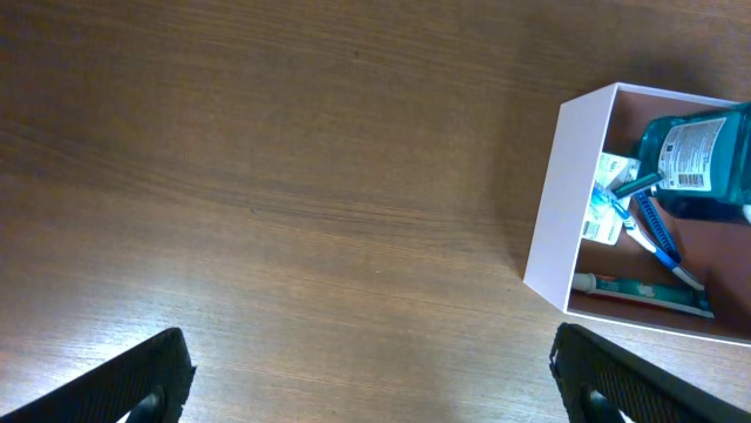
How far forward must the end effector still travel before its fingertips come level with the toothpaste tube located at (x=684, y=300)? Roughly is fine. Don't use digits.
Two hundred forty-two millimetres
From the wrist camera, does the toothpaste tube located at (x=684, y=300) show up left or right of the gripper?
Right
